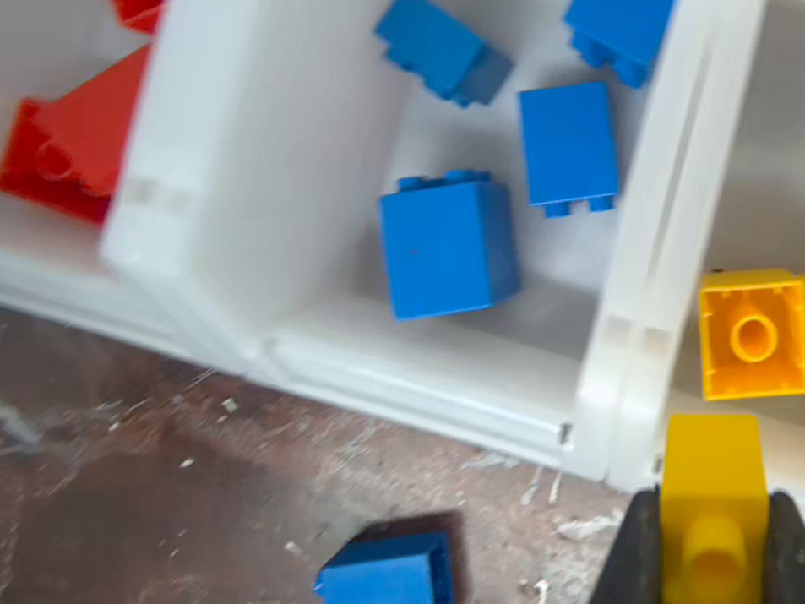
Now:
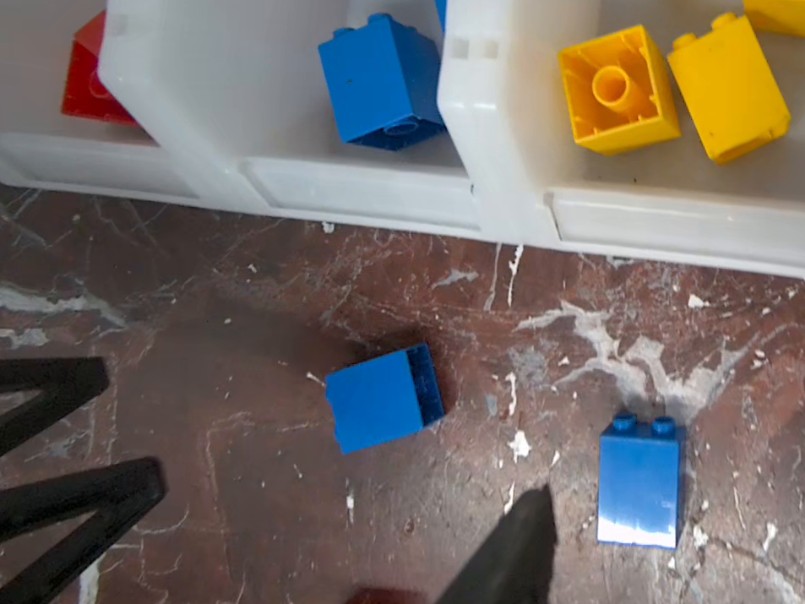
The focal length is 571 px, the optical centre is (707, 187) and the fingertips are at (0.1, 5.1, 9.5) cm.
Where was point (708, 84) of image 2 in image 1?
out of view
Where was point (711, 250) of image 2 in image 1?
out of view
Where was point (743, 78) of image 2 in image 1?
out of view
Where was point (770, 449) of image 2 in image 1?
out of view
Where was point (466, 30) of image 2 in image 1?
[628, 310]
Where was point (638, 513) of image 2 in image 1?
out of view
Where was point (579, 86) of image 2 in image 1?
[719, 332]
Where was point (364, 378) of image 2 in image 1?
[371, 581]
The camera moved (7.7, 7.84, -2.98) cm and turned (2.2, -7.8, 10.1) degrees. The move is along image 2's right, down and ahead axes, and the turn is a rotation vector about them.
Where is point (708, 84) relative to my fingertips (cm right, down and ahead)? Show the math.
Match in image 1: out of view, so can't triangulate
Depth ≈ 20.3 cm
Right of the camera ≈ 0.0 cm
Down from the camera ≈ -3.4 cm
From the fingertips = (right, down, depth) - fingertips = (0.0, -3.4, 20.3) - (0.1, 5.1, 9.5) = (-0.1, -8.5, 10.8) cm
Is that point where the fingertips would close? no
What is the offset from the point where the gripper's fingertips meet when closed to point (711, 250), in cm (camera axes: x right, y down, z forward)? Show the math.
Match in image 1: out of view, so can't triangulate
Depth ≈ 20.0 cm
Right of the camera = (x - centre x) × depth / focal length = (711 - 707) × 20.0 / 571 = 0.1 cm
Down from the camera = (y - centre y) × depth / focal length = (250 - 187) × 20.0 / 571 = 2.2 cm
From the fingertips = (right, down, depth) - fingertips = (0.1, 2.2, 20.0) - (0.1, 5.1, 9.5) = (0.0, -2.9, 10.5) cm
Is that point where the fingertips would close? no
